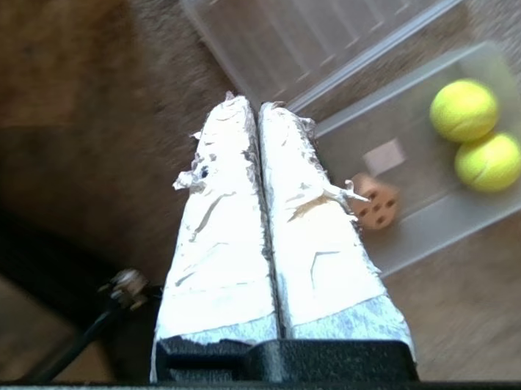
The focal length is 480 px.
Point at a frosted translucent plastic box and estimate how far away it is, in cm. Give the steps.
Location: (376, 135)
Edge pixels: (398, 80), (473, 231)
Size in the image = sqrt((473 - 398)^2 + (231 - 80)^2) = 169 px
Real size: about 18.5 cm
Distance from the camera = focal length * real size / size in the image = 480 * 18.5 / 169 = 52.5 cm
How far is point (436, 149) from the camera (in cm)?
55.7
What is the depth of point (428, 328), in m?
0.61
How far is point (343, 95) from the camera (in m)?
0.55
